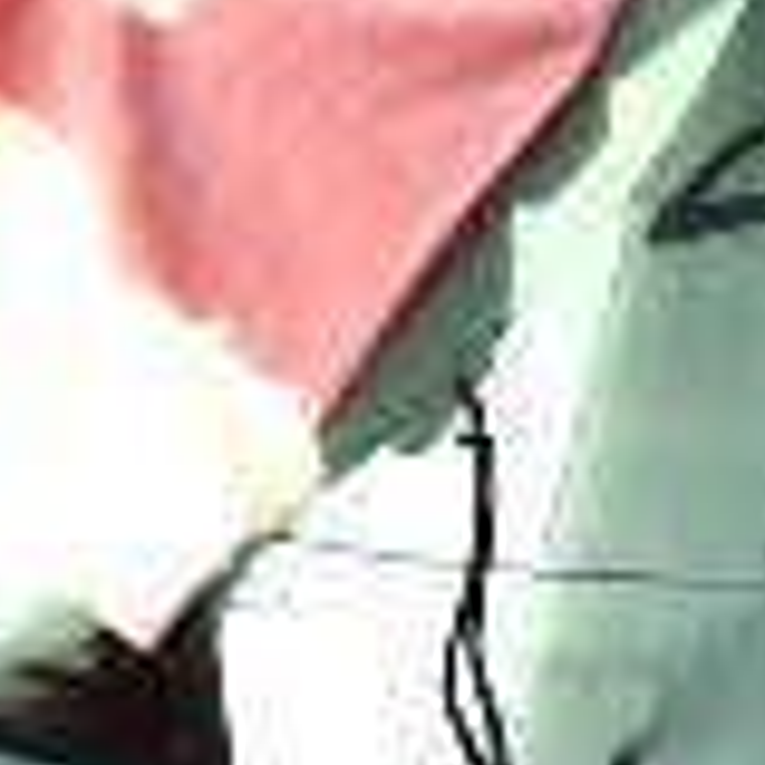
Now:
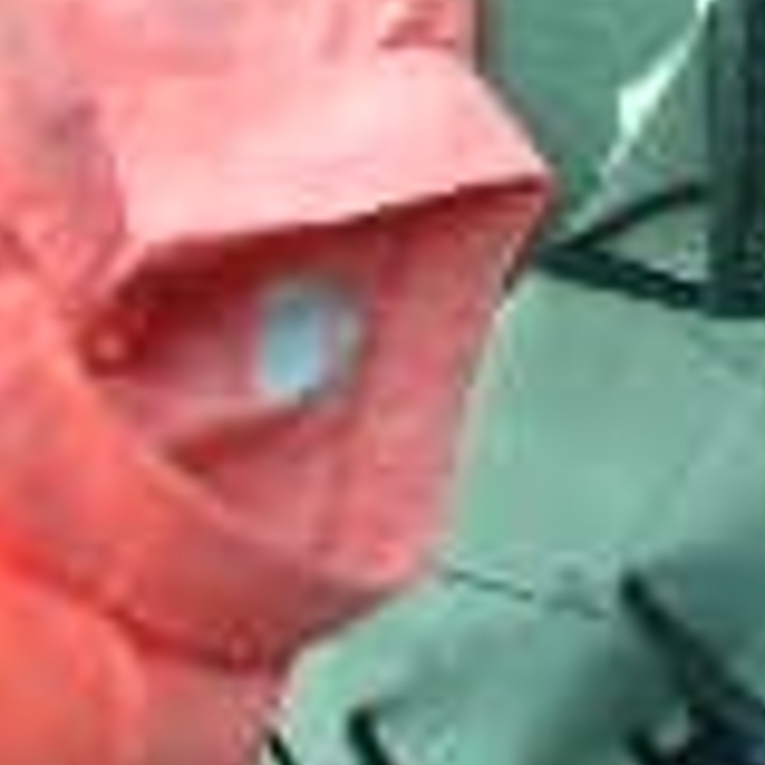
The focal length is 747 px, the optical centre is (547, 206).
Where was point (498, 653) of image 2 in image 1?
[731, 654]
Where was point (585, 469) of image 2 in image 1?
[758, 432]
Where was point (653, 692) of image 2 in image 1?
out of view
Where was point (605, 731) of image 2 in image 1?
out of view
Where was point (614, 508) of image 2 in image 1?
out of view
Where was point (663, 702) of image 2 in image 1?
out of view
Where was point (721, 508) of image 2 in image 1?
out of view
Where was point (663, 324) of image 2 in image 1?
out of view
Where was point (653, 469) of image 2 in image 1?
out of view
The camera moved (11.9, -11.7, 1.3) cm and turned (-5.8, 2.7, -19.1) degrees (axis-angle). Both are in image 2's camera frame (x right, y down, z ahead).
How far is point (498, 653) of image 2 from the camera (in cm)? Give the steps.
Match in image 1: (731, 654)
Lens distortion: too large to triangulate
Estimated depth ≈ 136.4 cm
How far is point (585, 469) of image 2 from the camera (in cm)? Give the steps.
Match in image 1: (758, 432)
Lens distortion: too large to triangulate
Estimated depth ≈ 134.9 cm
